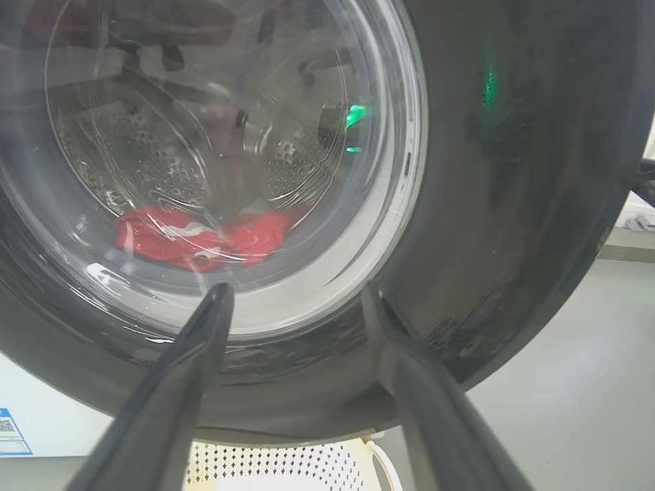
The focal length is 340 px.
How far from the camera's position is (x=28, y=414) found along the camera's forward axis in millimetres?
346

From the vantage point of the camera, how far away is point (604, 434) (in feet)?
2.098

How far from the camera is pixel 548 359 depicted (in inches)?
31.46

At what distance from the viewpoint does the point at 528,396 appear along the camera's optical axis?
69.0 cm

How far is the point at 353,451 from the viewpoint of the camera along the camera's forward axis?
16.13 inches

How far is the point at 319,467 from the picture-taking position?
0.447m

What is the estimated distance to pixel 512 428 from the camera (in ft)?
2.023

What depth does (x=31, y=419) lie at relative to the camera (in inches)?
13.83

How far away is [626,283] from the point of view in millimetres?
1045

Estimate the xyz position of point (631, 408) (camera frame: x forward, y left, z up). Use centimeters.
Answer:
(70.7, -62.5, -33.6)

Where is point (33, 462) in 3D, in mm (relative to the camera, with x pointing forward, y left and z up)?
(396, 393, -294)

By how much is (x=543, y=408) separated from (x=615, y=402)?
0.603ft

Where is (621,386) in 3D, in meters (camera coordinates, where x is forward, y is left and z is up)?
(0.757, -0.646, -0.310)

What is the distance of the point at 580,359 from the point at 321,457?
27.68 inches
